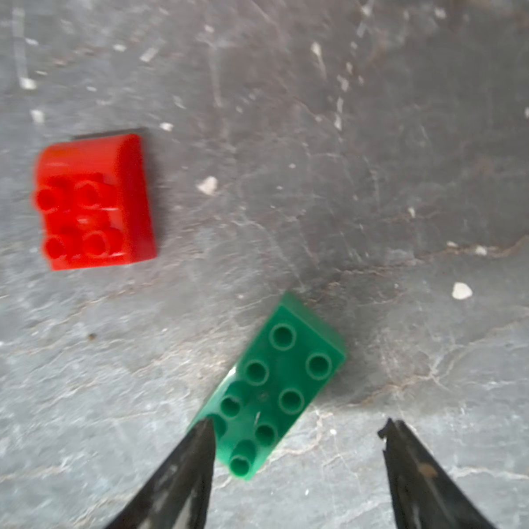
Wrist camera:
If the column index for the flat green eight-stud brick at [272, 389] were accidentally copied from the loose red curved four-stud brick at [94, 201], would it be too small or too large, with columns numbered left to right?

too small

Loading items starting from the right side of the image, is the flat green eight-stud brick at [272, 389] loaded before or after the loose red curved four-stud brick at [94, 201]?

before

